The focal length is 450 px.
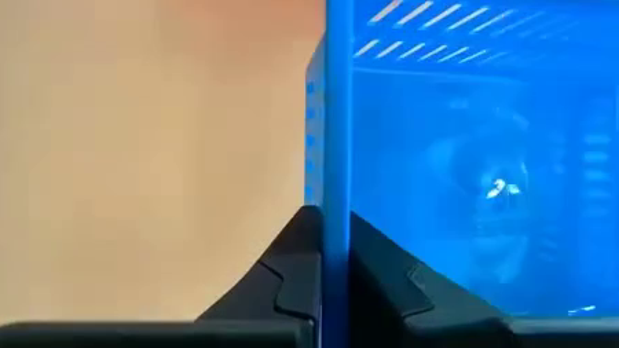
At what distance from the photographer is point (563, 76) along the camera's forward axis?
177 mm

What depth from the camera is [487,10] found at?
11.3 centimetres

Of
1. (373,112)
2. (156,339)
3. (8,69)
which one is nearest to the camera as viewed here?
(156,339)

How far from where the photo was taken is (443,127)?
6.66 inches

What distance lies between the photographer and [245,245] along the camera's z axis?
0.23 metres

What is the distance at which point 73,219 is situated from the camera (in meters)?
0.21

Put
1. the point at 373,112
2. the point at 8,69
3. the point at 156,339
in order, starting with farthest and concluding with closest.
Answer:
1. the point at 8,69
2. the point at 373,112
3. the point at 156,339

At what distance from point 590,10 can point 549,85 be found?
0.223 feet

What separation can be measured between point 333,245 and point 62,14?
0.20m

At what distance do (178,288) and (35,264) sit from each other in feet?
0.21

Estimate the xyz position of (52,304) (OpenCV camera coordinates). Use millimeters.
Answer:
(-117, 60, 203)

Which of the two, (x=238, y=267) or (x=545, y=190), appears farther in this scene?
(x=238, y=267)

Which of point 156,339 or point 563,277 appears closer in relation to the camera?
point 156,339

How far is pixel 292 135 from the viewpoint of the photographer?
23.6 cm

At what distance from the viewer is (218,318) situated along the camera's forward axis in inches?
2.30

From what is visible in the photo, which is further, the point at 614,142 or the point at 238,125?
the point at 238,125

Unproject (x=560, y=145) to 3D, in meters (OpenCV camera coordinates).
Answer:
(0.099, -0.012, 0.181)

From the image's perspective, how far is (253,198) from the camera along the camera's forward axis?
0.23 m

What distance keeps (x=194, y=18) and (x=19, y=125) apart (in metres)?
0.10

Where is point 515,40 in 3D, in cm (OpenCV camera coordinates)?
(6.3, -4.1, 13.9)

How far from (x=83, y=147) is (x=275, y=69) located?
102mm

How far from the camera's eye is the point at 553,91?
0.18 meters

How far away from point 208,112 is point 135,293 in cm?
9.4
